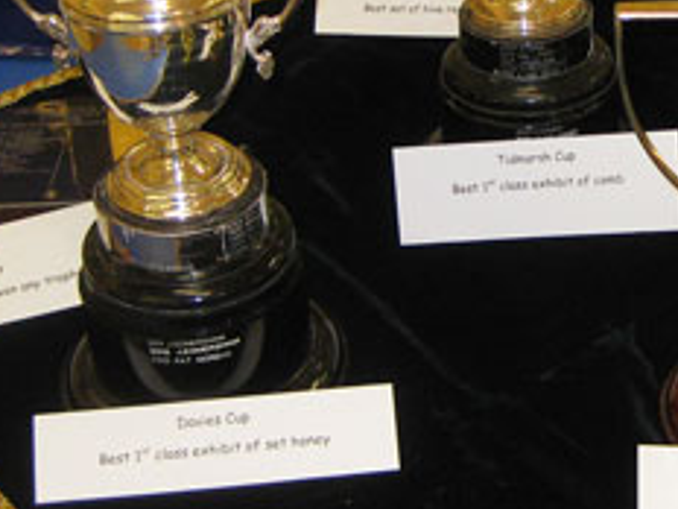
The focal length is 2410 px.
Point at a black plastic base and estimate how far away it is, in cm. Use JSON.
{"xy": [200, 329], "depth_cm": 103.0}
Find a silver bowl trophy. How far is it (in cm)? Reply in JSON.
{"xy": [173, 179], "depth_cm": 104.0}
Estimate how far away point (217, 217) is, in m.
1.029
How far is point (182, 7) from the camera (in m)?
1.000
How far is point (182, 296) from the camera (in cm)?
102.6
